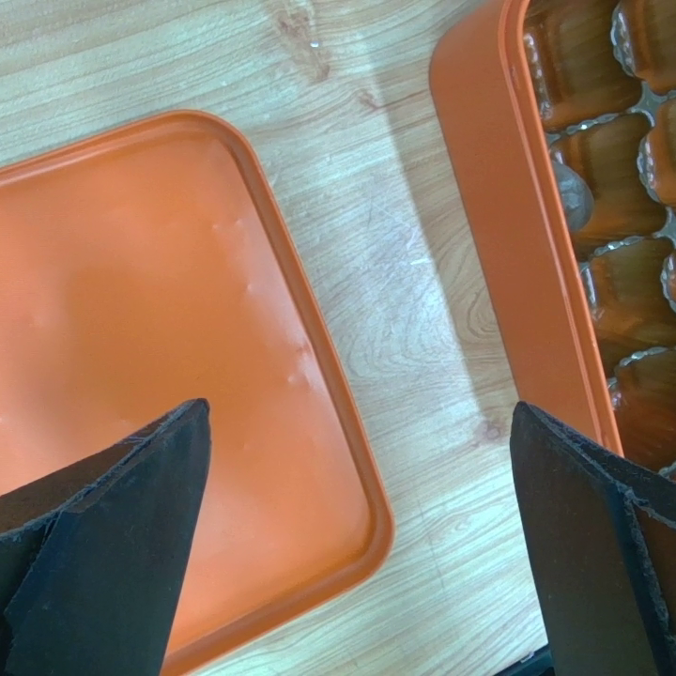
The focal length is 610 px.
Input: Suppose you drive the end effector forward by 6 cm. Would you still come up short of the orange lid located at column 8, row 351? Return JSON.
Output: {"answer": false}
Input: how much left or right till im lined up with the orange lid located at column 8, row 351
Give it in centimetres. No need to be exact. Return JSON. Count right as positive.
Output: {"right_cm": -12}
